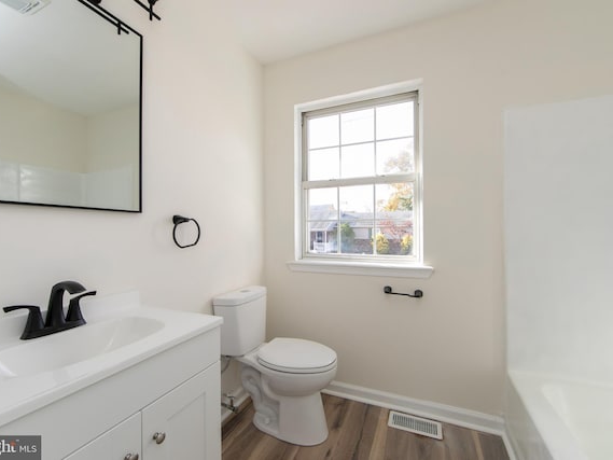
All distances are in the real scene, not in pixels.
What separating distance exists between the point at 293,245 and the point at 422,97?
1294 millimetres

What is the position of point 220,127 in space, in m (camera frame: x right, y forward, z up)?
(-0.53, 1.71, 0.63)

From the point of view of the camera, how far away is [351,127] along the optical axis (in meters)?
2.03

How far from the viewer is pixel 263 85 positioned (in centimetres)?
216

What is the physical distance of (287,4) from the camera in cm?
159

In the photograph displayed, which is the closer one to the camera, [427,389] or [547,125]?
[547,125]

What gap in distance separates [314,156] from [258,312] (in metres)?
1.22

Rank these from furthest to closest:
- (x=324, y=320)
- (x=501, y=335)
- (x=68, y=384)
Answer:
(x=324, y=320)
(x=501, y=335)
(x=68, y=384)

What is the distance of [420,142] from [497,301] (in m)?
1.05

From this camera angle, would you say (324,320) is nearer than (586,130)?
No

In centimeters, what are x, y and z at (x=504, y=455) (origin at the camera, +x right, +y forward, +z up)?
(101, 139, -114)

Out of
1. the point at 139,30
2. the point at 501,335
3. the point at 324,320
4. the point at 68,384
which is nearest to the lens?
the point at 68,384

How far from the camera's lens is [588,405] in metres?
1.23

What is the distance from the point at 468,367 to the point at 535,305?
515mm

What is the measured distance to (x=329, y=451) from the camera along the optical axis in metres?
1.41

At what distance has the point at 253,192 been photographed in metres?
2.03

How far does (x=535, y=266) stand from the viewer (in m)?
1.40

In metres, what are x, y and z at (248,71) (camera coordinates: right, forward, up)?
(-0.41, 1.99, 1.13)

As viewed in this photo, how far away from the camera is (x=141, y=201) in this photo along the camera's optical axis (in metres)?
1.23

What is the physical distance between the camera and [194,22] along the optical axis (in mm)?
1526

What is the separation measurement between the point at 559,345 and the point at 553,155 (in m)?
0.95

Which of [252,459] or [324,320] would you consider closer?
[252,459]

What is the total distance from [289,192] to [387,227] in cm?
76
